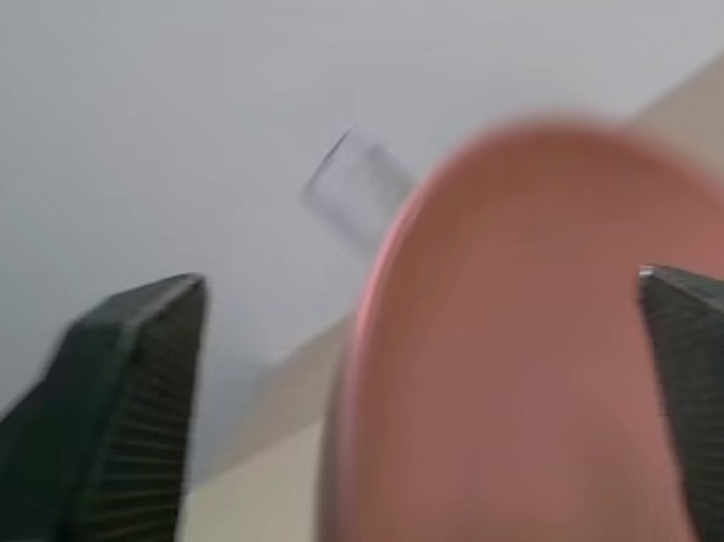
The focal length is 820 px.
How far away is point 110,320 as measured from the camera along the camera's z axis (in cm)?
7.8

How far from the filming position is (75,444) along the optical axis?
0.211 ft

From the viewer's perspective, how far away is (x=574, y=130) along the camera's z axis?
182 millimetres

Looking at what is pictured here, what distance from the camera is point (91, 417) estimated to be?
0.067 metres

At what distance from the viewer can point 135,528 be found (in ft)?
0.235
